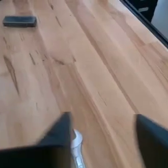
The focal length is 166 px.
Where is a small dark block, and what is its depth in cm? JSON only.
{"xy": [19, 20], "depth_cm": 35.2}
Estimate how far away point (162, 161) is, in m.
0.072
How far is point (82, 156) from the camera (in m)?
0.078
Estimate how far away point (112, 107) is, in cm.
25.1
